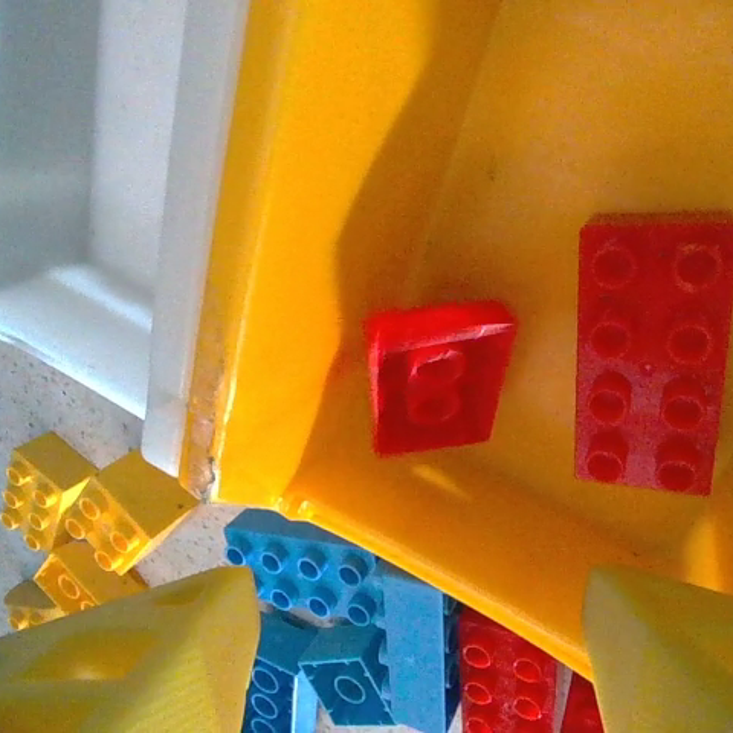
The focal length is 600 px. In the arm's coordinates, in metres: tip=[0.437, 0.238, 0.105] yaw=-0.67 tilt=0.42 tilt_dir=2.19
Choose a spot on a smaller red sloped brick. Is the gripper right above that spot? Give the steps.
Smaller red sloped brick: pixel (439, 374)
Going straight down, the gripper lands at: (536, 400)
Error right in the image ≈ -0.017 m
Error up in the image ≈ 0.016 m
Image right, in the arm's axes = (cos(yaw), sin(yaw)) = (cos(-0.67), sin(-0.67)) = (0.784, -0.621)
Image up, in the arm's axes = (-sin(yaw), cos(yaw)) = (0.621, 0.784)
Move = error right * image right + error up * image up = -0.017 * (0.784, -0.621) + 0.016 * (0.621, 0.784) = (-0.003, 0.023) m
Target = tip + move = (0.437, 0.238) + (-0.003, 0.023) = (0.434, 0.261) m
Length of the move = sqrt((-0.003)^2 + 0.023^2) = 0.023 m
Lined up (within 0.02 m)? 0.023 >= 0.02, so no
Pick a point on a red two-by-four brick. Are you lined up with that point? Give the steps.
Red two-by-four brick: pixel (657, 351)
Going straight down, the gripper lands at: (536, 400)
Error right in the image ≈ 0.030 m
Error up in the image ≈ 0.024 m
Image right, in the arm's axes = (cos(yaw), sin(yaw)) = (cos(-0.67), sin(-0.67)) = (0.784, -0.621)
Image up, in the arm's axes = (-sin(yaw), cos(yaw)) = (0.621, 0.784)
Move = error right * image right + error up * image up = 0.030 * (0.784, -0.621) + 0.024 * (0.621, 0.784) = (0.038, 0.000) m
Target = tip + move = (0.437, 0.238) + (0.038, 0.000) = (0.475, 0.238) m
Length of the move = sqrt(0.038^2 + 0.000^2) = 0.038 m
Lined up (within 0.02 m)? 0.038 >= 0.02, so no
